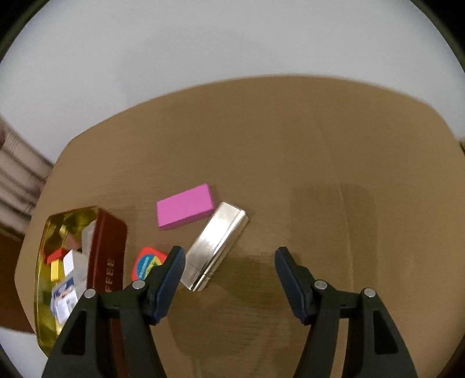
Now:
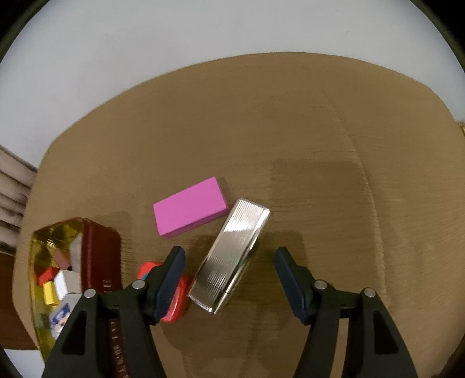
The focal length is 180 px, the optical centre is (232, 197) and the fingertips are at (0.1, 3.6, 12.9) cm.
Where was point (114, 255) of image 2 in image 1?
[120, 242]
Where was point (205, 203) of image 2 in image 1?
[196, 204]
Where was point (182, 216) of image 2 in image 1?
[178, 212]
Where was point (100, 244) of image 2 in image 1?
[108, 229]
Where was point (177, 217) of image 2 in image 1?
[174, 213]
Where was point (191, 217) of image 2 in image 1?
[185, 214]
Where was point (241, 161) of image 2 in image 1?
[231, 172]
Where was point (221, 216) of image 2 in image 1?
[208, 214]
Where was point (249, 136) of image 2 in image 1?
[241, 151]
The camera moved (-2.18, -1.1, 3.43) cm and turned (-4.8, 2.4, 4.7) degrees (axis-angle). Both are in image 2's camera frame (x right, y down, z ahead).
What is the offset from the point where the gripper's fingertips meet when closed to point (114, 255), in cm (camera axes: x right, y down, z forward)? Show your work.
Match in image 1: (120, 242)
Lens distortion: too large to triangulate
Estimated depth ≈ 15.7 cm
Right of the camera ≈ -12.8 cm
Down from the camera ≈ 6.4 cm
From the fingertips = (right, down, depth) - fingertips = (-12.8, 6.4, 15.7) - (0.1, 3.6, 12.9) = (-12.9, 2.8, 2.8) cm
Is that point where the fingertips would close? no
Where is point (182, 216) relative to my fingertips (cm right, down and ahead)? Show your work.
Match in image 1: (178, 212)
Lens distortion: small
With the camera's turn undone = (178, 212) rotated by (4.8, -2.4, -4.7) degrees = (171, 202)
Disparity in y = 202 - 216 = -14 px
Pixels from centre = 202 - 197 = 5 px
Depth = (focal length · move down - pixels from centre · move ahead) / disparity = (180 · (-1.1) - 5 · 3.43) / (-14) = (-198 - 17.15) / (-14) = -215.15 / (-14) = 15.4 cm
Right of the camera = (x - centre x) · depth / focal length = (182 - 232) · 15.4 / 180 = -4.3 cm
Down from the camera = (y - centre y) · depth / focal length = (216 - 197) · 15.4 / 180 = 1.6 cm
From the fingertips = (right, down, depth) - fingertips = (-4.3, 1.6, 15.4) - (0.1, 3.6, 12.9) = (-4.4, -2.0, 2.5) cm
Is that point where the fingertips would close? no
